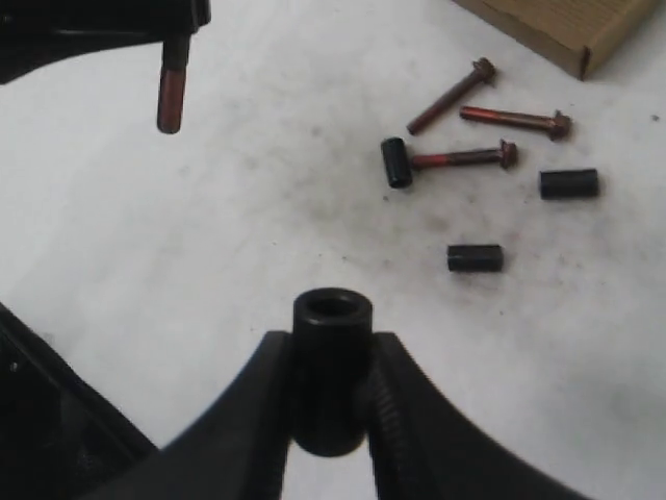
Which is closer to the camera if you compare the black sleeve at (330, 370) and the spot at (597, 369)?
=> the black sleeve at (330, 370)
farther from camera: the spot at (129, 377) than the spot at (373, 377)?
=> yes
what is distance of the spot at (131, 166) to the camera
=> 0.49 meters
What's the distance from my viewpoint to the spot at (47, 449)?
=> 0.44 meters
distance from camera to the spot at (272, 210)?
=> 0.42 meters
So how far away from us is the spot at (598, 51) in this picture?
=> 0.33 meters
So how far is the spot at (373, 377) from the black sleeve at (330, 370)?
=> 0.01 meters
